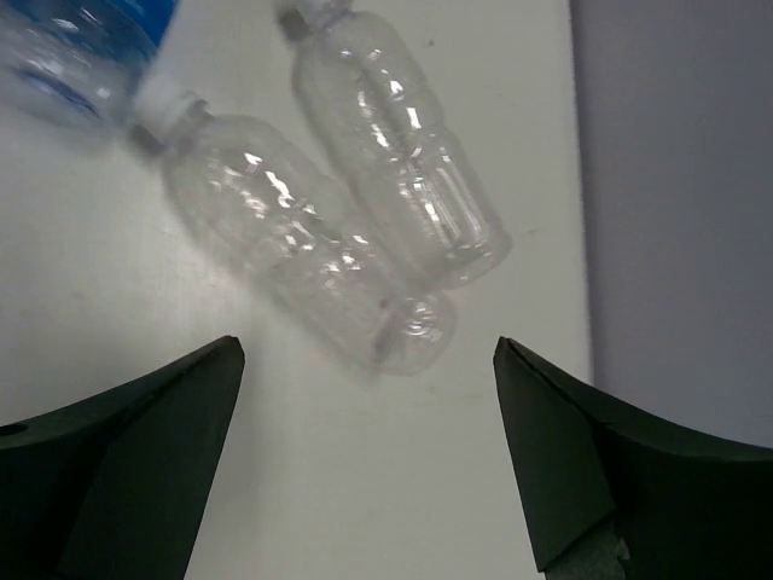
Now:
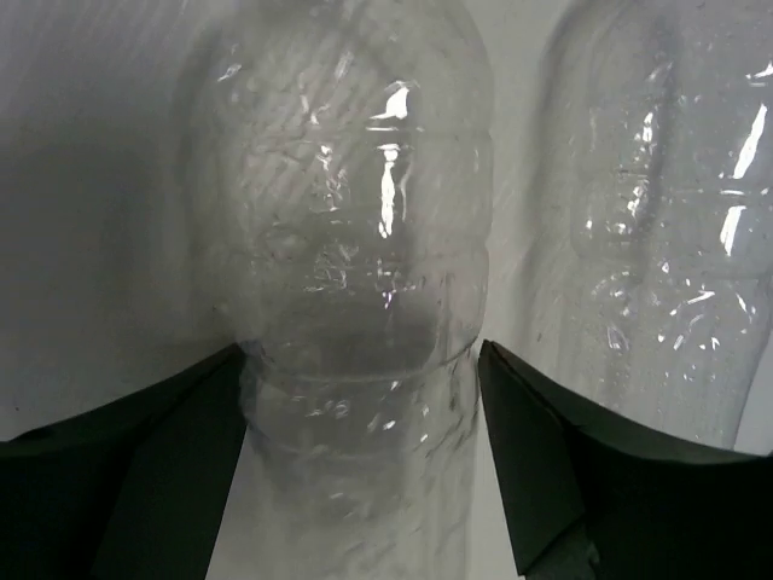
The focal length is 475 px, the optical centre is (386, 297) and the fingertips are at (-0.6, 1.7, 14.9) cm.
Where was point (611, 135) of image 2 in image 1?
[346, 114]
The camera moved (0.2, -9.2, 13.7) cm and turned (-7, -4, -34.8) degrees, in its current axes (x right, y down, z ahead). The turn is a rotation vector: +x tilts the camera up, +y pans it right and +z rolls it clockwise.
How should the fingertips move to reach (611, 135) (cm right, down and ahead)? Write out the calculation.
Match in image 1: (346, 114)
Lens distortion: small
Corrected for the turn = (346, 114) rotated by (7, 4, 34.8) degrees = (512, 67)
Shift in x = 512 − 611 = -99 px
Pixels from centre = 512 − 386 = 126 px
Depth = (focal length × move right − pixels from centre × move ahead) / shift = (475 × 0.2 − 126 × 13.7) / (-99) = (95 − 1726.2) / (-99) = -1631.2 / (-99) = 16.5 cm
Right of the camera = (x − centre x) × depth / focal length = (611 − 386) × 16.5 / 475 = 7.8 cm
Down from the camera = (y − centre y) × depth / focal length = (135 − 297) × 16.5 / 475 = -5.6 cm
Offset = (right, down, depth) − fingertips = (7.8, -5.6, 16.5) − (-0.6, 1.7, 14.9) = (8.4, -7.3, 1.6) cm
If I closed now, would that point be between the fingertips? no
